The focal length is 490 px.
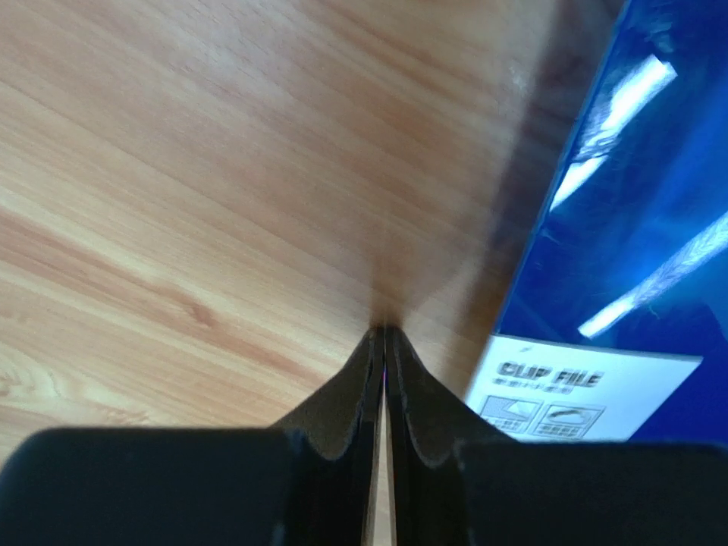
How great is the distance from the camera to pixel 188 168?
111mm

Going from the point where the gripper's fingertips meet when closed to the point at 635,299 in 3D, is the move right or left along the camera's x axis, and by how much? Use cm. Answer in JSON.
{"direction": "right", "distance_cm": 6.5}

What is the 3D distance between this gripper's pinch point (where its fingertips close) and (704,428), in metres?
0.119

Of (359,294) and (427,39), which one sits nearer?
(427,39)

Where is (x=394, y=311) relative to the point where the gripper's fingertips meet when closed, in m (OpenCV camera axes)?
(0.003, -0.009, -0.007)

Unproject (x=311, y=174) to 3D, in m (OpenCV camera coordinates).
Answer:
(-0.012, -0.022, 0.110)

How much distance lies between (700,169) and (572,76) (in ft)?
0.116

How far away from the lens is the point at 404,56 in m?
0.090

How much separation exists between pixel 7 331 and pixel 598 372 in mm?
185

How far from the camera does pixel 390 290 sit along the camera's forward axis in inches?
5.37

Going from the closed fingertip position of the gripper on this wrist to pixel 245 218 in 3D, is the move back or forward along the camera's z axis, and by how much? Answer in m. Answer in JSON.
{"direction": "back", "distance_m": 0.028}

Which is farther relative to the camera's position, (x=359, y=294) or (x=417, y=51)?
(x=359, y=294)

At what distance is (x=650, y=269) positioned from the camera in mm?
118

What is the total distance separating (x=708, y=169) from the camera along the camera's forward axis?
0.098m

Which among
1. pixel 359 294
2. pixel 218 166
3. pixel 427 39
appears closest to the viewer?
pixel 427 39

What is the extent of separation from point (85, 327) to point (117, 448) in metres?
0.143

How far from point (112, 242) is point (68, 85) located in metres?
0.042

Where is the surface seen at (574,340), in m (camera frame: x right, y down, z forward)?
(0.059, 0.019, 0.135)

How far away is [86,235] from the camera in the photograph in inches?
5.03

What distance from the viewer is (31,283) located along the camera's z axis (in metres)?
0.143

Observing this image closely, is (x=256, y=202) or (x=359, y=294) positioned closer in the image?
(x=256, y=202)

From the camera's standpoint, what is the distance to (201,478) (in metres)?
0.031

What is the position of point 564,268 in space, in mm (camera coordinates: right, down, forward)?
(50, -1, 119)

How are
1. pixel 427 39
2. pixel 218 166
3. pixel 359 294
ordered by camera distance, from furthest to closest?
pixel 359 294, pixel 218 166, pixel 427 39

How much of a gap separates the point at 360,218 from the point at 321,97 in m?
0.031

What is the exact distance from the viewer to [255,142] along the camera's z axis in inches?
4.14
